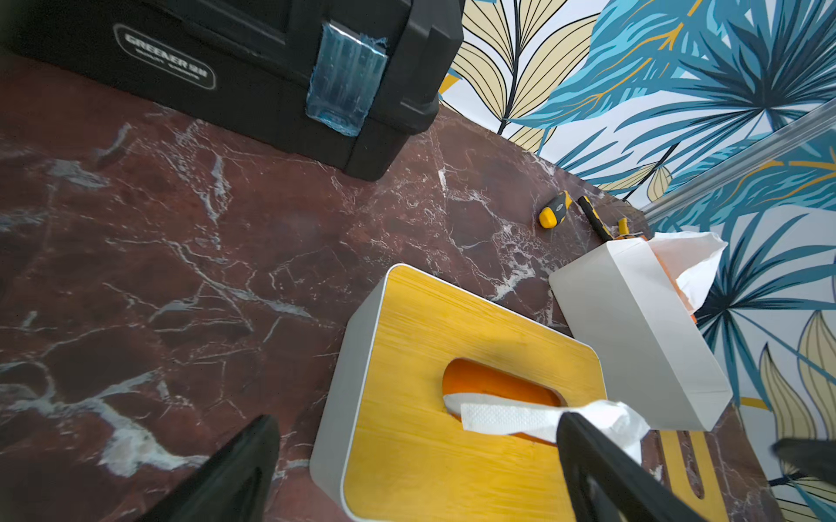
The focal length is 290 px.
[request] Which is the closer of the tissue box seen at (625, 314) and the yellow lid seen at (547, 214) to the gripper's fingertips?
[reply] The tissue box.
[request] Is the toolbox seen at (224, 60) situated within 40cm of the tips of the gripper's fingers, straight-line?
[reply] Yes.
